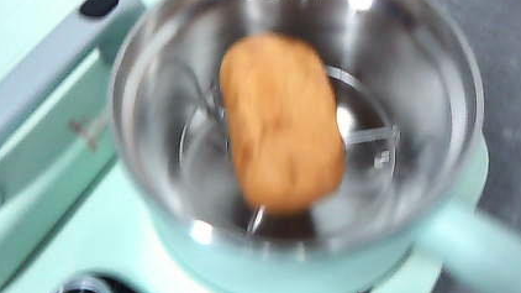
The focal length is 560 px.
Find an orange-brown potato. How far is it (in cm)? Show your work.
Location: (285, 144)
Edges: (228, 132), (335, 112)
Span in the image = √((335 − 228)² + (132 − 112)²) = 109 px
Physical span ≈ 4.8 cm
Distance from the camera = focal length × physical span ÷ span in the image = 560 × 4.8 ÷ 109 = 24.7 cm
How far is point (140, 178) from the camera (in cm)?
21.9
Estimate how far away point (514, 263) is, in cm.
21.7
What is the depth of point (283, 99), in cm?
23.8
